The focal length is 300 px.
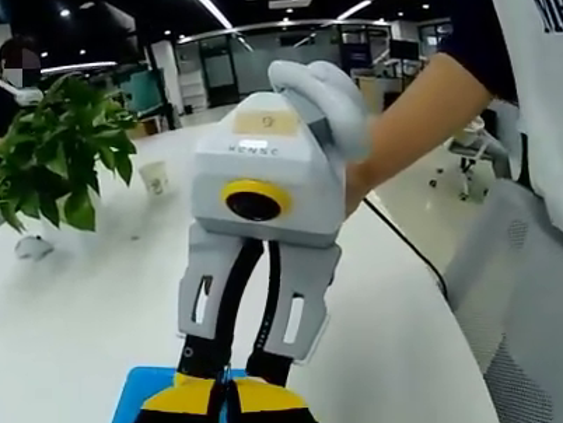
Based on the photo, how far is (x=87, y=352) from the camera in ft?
0.912

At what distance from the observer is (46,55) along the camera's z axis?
3425 millimetres

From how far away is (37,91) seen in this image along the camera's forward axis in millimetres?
912

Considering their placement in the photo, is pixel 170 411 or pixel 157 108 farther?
pixel 157 108

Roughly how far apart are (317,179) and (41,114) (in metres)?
0.541

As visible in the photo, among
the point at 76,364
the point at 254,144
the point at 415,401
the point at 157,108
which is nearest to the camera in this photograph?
the point at 254,144

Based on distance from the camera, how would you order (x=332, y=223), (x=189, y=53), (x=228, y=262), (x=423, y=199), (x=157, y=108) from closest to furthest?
1. (x=332, y=223)
2. (x=228, y=262)
3. (x=157, y=108)
4. (x=423, y=199)
5. (x=189, y=53)

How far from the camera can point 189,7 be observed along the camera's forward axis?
14.515 ft

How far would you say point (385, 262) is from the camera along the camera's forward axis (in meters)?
0.405

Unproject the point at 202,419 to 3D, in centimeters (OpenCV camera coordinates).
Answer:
(-2.1, 6.2, 7.1)

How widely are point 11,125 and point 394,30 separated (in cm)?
705.8

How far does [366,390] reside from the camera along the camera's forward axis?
23.6cm

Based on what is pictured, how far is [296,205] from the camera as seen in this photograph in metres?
0.120

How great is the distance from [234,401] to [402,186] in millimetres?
2648

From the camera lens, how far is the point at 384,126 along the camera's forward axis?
22.1 cm

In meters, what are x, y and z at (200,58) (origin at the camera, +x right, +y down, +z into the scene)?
(-1.589, -3.438, 5.760)

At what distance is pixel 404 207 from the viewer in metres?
2.154

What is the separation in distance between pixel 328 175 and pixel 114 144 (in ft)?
1.494

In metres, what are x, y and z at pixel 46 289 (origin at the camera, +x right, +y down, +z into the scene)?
(-0.412, 0.130, 0.391)

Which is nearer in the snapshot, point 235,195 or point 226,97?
point 235,195

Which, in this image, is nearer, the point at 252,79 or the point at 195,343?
the point at 195,343

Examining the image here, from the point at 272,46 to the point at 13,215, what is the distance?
6493 millimetres

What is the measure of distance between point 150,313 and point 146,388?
14.6 centimetres
